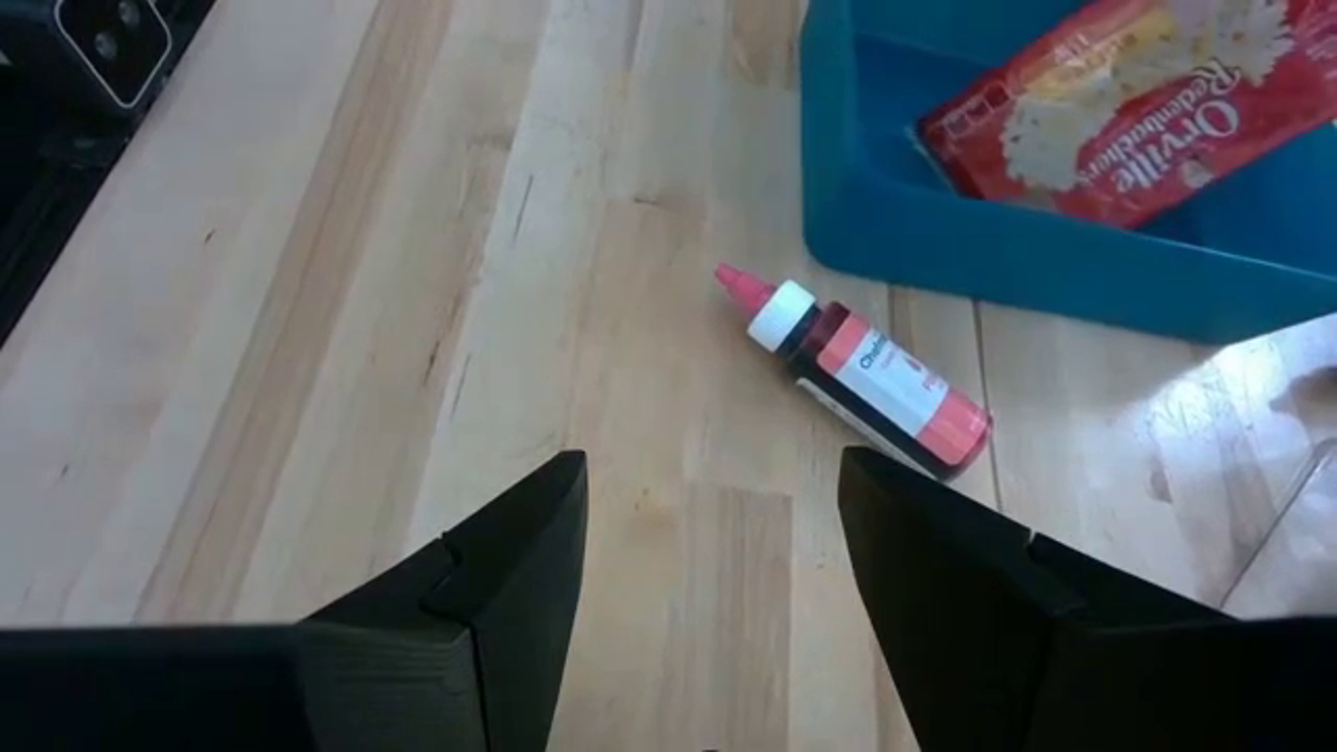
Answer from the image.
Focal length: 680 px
[request] Considering only the image's vertical axis, to reach the popcorn bag at pixel (1166, 86), which way does the small red bottle need to move?
[reply] up
[request] I need the popcorn bag at pixel (1166, 86) at the small red bottle. Do I move it left or right in the picture?
[reply] left
[request] Quick one: the small red bottle wider than 5 cm? Answer yes or no.
[reply] no
